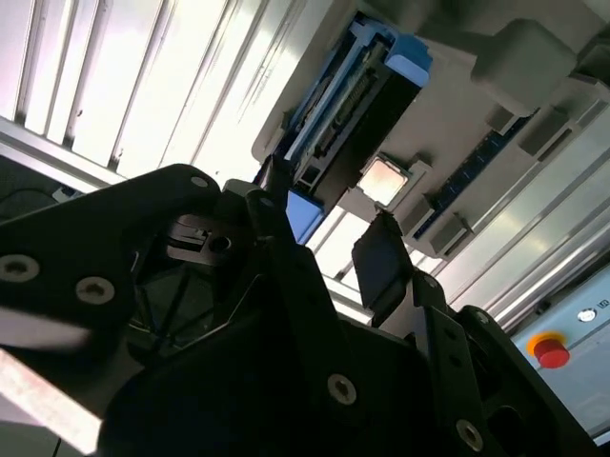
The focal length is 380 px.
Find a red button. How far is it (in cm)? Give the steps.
Position in the image: (551, 354)
Edge pixels: (551, 339), (551, 367)
Span in the image = 367 - 339 = 28 px
Physical span ~ 2.8 cm
Distance from the camera = focal length * physical span / span in the image = 380 * 2.8 / 28 = 38.0 cm
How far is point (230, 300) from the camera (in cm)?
9.6
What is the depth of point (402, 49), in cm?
13.2
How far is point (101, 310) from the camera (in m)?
0.06
